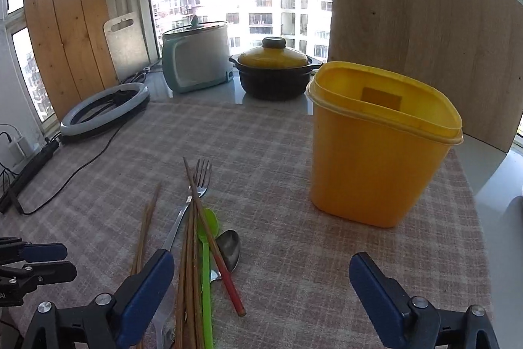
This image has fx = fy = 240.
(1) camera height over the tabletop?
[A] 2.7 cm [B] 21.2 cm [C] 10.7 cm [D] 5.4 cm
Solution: [B]
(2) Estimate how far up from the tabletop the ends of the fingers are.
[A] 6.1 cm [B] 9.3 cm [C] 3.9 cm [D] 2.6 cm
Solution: [B]
